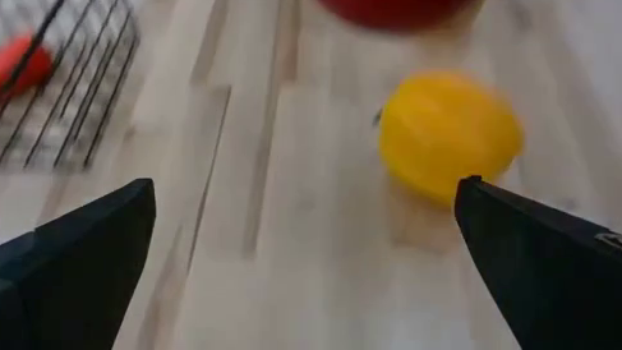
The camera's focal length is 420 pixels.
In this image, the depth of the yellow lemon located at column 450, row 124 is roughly 24 cm.
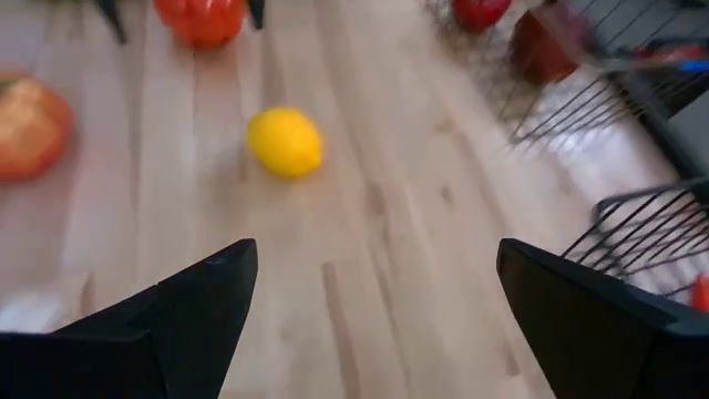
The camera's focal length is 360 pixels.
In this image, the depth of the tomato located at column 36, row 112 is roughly 25 cm.
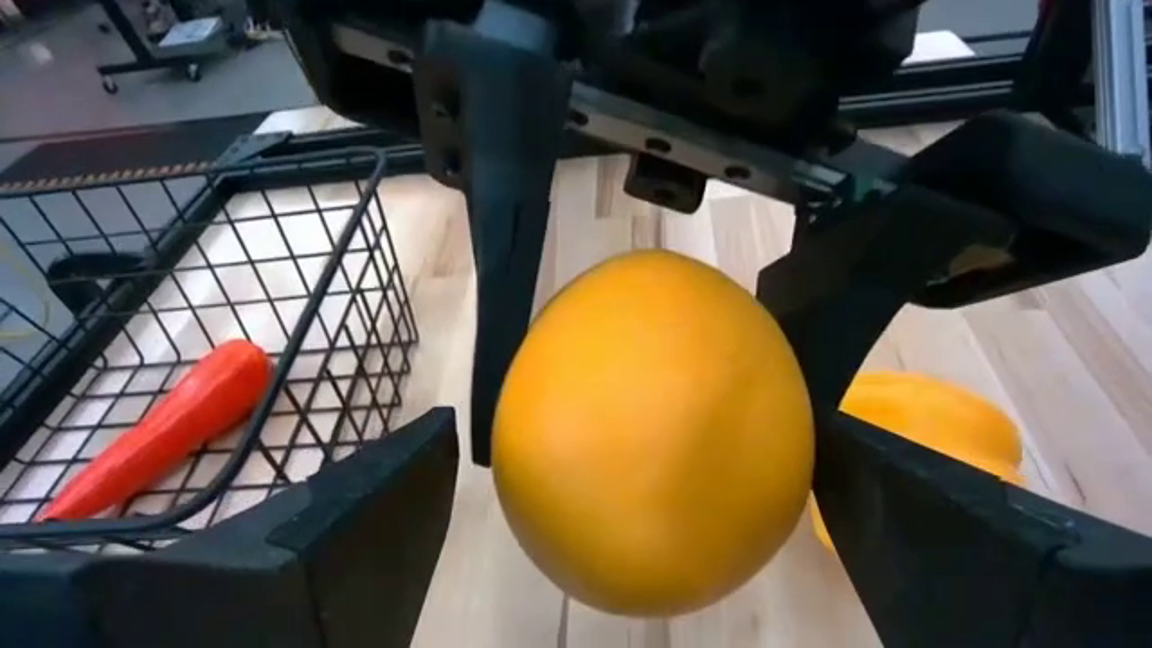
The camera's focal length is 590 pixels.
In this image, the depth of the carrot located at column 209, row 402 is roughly 33 cm.
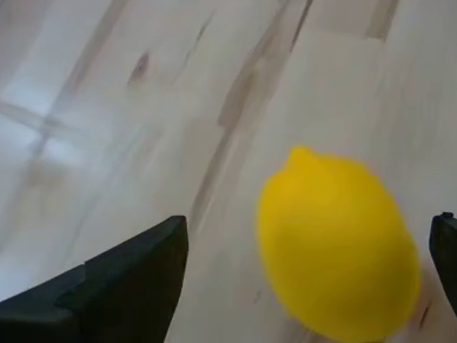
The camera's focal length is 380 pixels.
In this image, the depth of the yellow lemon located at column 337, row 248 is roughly 11 cm.
